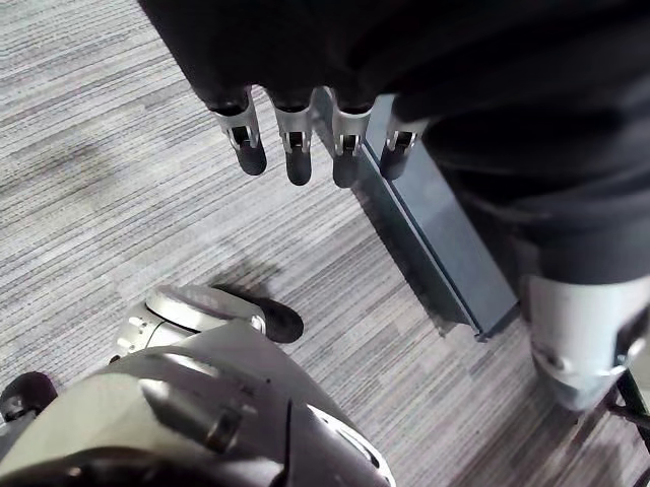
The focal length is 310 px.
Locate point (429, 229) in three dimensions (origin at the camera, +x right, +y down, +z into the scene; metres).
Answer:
(0.156, -0.038, 0.512)

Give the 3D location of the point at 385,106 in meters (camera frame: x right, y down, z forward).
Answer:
(0.085, -0.246, 0.521)

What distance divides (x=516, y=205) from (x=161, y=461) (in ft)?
0.430

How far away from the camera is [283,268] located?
0.580 m

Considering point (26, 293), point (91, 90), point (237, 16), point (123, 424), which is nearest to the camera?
point (237, 16)

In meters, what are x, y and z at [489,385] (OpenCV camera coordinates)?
(0.336, 0.289, 0.678)

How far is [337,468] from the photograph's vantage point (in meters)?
0.140

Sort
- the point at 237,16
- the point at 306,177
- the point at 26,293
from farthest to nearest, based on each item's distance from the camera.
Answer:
the point at 26,293
the point at 306,177
the point at 237,16

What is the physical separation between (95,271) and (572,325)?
24.11 inches

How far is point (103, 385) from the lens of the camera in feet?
0.413

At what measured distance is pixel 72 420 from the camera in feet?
0.377

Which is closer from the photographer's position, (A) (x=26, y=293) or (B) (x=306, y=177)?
(B) (x=306, y=177)

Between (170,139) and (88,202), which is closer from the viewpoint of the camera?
(88,202)

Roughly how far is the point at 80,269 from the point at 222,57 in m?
0.571

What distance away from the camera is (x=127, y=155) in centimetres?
52.6

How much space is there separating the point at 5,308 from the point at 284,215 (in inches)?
17.66

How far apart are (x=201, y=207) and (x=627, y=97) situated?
1.905 feet

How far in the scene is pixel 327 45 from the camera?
0.066m

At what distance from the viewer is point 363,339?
607mm

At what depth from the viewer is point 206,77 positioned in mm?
81

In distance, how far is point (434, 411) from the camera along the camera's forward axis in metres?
0.633

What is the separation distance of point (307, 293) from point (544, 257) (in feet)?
1.727
